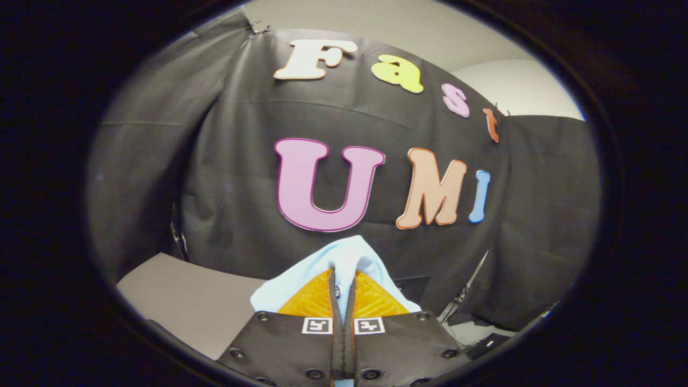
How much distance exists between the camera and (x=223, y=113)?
38.0cm

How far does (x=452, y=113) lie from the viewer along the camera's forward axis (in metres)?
0.58

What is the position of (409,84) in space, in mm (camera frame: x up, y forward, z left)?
(517, 511, -237)

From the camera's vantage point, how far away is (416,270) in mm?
634

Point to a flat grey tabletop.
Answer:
(183, 301)

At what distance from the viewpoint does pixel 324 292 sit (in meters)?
0.09

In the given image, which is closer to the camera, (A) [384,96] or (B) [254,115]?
(B) [254,115]

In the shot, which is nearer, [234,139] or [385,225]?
[234,139]

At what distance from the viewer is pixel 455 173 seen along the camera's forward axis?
0.59 m

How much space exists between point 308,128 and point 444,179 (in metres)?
0.50

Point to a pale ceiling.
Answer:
[516, 86]

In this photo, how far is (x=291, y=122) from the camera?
1.475 ft

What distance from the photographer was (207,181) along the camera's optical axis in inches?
15.99

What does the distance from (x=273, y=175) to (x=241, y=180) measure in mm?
104

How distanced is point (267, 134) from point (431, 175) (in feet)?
1.80

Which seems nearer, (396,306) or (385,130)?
(396,306)

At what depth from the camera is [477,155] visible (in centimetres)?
64.5

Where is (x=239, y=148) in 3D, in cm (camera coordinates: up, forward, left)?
(17.6, 42.7, 32.2)

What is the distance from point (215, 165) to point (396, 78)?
2.348 ft
